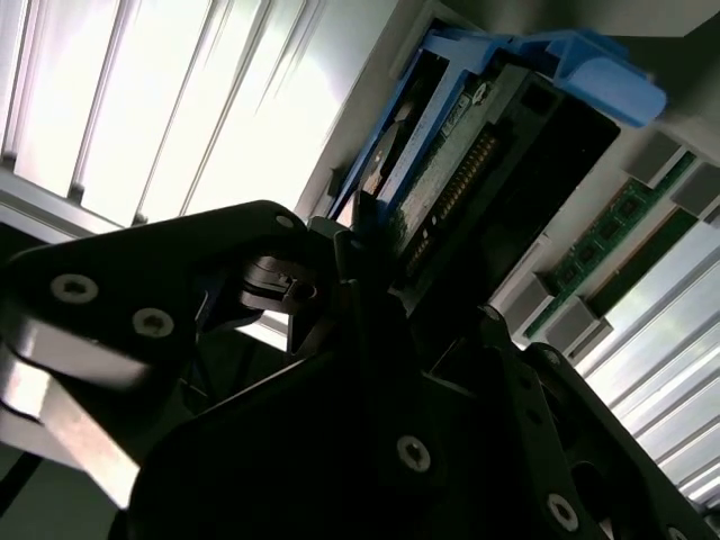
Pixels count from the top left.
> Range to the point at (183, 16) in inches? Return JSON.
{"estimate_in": 8.7}
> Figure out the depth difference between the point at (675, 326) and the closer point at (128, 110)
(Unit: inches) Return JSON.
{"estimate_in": 2.3}
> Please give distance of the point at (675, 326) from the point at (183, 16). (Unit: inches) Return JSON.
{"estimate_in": 14.0}
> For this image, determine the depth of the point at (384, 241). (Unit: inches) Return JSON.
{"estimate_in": 5.6}
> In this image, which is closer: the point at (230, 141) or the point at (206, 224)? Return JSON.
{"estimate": "point at (206, 224)"}
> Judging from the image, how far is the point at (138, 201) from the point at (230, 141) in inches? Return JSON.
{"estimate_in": 2.8}
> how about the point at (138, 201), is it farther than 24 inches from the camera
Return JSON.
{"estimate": false}
